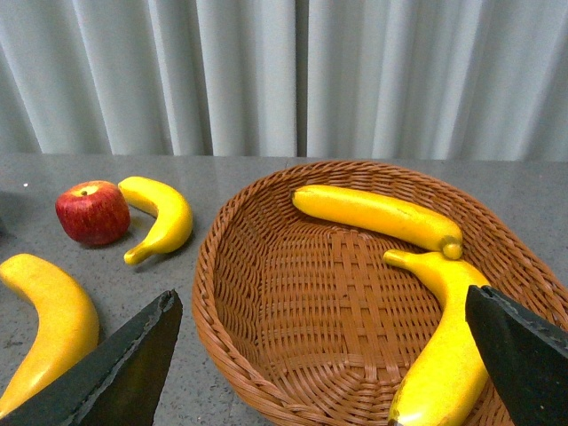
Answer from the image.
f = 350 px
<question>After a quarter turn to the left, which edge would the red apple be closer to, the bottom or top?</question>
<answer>bottom</answer>
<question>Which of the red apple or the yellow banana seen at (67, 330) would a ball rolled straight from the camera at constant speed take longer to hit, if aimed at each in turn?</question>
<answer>the red apple</answer>
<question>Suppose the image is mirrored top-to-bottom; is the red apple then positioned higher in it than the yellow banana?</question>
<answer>no</answer>
